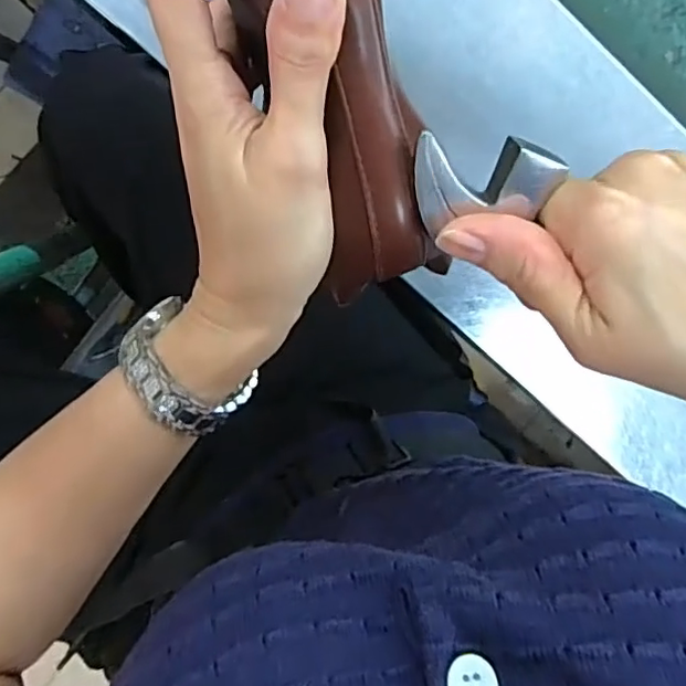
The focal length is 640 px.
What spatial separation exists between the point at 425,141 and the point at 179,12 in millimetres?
90

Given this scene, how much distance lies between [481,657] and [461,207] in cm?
12.5

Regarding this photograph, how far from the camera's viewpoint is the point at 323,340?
487 millimetres

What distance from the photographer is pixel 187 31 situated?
191 mm

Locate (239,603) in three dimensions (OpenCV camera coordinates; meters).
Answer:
(-0.031, 0.073, 0.211)

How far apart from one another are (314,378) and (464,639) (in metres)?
0.300

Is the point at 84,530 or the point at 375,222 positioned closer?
the point at 375,222

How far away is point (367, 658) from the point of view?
197 mm

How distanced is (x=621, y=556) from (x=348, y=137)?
0.145 meters

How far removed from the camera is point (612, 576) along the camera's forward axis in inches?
7.63

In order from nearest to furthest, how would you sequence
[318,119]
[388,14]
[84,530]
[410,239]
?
[318,119]
[410,239]
[84,530]
[388,14]

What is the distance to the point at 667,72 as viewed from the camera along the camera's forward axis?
47.9 cm

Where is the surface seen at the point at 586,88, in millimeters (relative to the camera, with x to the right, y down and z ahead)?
(180, -190, 445)

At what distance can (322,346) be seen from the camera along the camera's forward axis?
48.7cm

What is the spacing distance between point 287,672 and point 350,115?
15.7cm

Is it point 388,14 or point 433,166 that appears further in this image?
point 388,14

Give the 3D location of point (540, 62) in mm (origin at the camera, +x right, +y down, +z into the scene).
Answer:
(147, -209, 442)

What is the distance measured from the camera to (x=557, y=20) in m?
0.431

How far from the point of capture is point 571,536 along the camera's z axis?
20.6cm

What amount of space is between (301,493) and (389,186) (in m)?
0.245

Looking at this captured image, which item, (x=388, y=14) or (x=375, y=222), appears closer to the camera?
(x=375, y=222)

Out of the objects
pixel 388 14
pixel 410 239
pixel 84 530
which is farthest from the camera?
pixel 388 14

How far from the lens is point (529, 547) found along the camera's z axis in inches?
8.23
